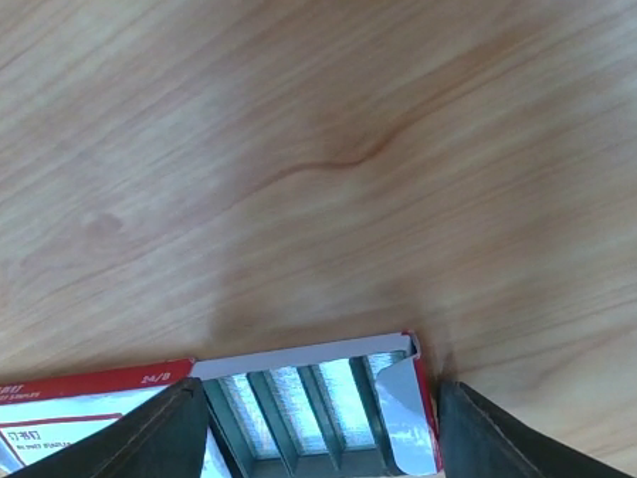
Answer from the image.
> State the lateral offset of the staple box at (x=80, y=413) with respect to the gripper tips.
6.0 cm left
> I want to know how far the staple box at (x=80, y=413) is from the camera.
~16.2 cm
